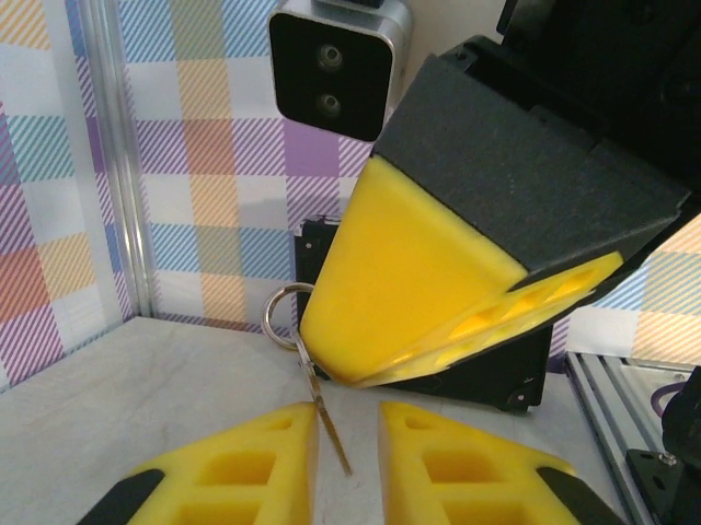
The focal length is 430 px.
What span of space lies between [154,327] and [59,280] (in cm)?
16.1

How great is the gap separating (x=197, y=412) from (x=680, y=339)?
2.164 ft

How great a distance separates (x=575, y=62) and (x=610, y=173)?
0.04 m

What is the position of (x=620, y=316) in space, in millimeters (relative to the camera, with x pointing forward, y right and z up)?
(612, 397, -76)

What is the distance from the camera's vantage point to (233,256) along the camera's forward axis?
29.72 inches

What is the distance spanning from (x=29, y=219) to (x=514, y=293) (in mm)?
712

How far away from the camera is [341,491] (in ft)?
1.31

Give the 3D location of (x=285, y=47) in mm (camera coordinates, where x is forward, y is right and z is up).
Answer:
(136, -19, 69)

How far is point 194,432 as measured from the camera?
0.48 metres

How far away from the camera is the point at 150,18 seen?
26.25 inches

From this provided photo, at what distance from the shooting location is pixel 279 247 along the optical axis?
0.73 m

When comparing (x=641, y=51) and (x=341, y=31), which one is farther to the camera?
(x=341, y=31)

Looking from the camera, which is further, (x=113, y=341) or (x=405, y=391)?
(x=113, y=341)

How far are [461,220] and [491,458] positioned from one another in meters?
0.04

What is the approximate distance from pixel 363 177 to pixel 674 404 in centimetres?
36.3

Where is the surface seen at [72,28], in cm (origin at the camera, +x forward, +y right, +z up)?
(64.4, -41.1, 35.6)

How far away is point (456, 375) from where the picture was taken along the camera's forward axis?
0.51 meters

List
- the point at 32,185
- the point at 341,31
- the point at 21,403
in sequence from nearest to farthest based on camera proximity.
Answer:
the point at 341,31 → the point at 21,403 → the point at 32,185

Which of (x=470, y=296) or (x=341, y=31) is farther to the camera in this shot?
(x=341, y=31)

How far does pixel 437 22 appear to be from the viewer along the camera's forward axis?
5.42 inches

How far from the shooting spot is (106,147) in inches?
28.22

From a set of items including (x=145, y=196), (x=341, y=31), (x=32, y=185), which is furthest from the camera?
(x=145, y=196)

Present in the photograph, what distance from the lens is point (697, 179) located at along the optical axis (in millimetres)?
86
